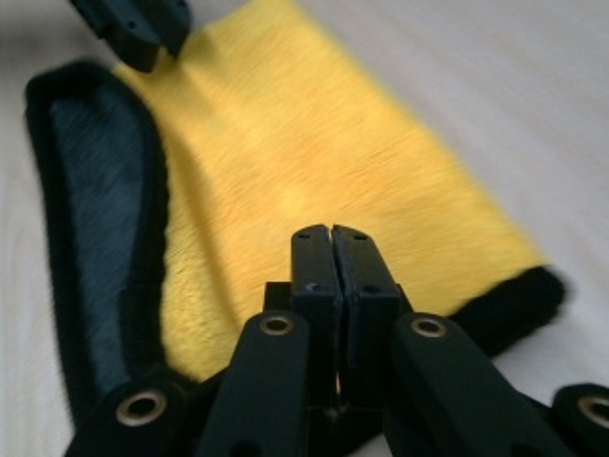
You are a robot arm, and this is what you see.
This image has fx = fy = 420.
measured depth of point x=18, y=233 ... 7.1 inches
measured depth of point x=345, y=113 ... 7.4 inches
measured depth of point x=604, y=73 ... 7.9 inches
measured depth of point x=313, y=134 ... 7.3 inches
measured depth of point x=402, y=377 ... 2.6 inches
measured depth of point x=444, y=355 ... 2.5 inches
